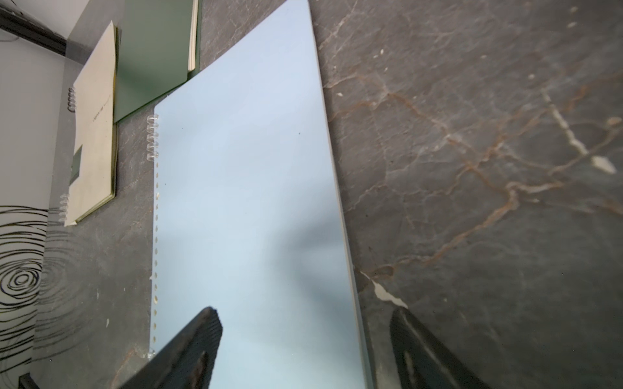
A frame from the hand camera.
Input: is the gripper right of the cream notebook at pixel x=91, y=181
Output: Yep
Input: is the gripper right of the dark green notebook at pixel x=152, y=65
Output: Yep
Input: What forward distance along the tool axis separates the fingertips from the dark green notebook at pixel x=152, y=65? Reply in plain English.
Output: Depth-wise, along the approach, the dark green notebook at pixel x=152, y=65 lies in front of the fingers by 227 millimetres.
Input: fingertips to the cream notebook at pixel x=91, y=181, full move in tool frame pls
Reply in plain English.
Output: The fingertips will meet the cream notebook at pixel x=91, y=181 after a gripper-frame move of 312 millimetres left, 38 millimetres down and 225 millimetres forward.
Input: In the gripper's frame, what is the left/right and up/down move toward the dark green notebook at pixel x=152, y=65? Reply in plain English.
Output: To center the dark green notebook at pixel x=152, y=65 on the tool axis, the gripper moves 181 millimetres left and 100 millimetres up.
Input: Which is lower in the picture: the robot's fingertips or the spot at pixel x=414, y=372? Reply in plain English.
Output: The spot at pixel x=414, y=372 is lower in the picture.
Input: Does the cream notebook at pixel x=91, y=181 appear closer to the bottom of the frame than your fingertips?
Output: Nope.
